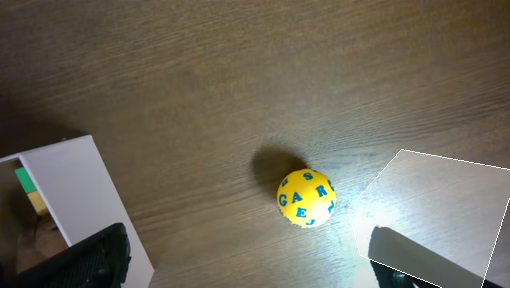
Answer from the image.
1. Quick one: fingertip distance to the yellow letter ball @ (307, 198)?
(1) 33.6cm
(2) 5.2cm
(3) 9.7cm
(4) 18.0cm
4
